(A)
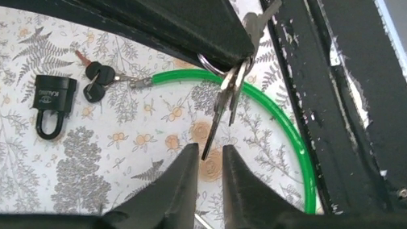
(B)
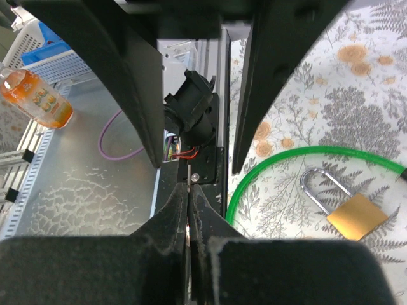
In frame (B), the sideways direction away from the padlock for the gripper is left.
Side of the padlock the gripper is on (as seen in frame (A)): right
